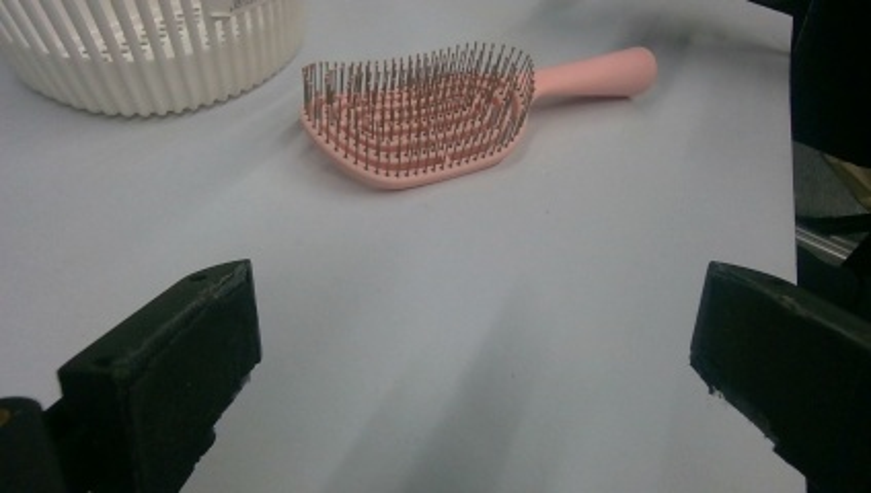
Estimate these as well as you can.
Suppose the pink handle is to be moved into the hairbrush's column of the photo. Is the needed shift toward the left?
Yes.
Along the camera's left-right direction, which way would the pink handle have to move to get closer to the hairbrush: left or right?
Left.
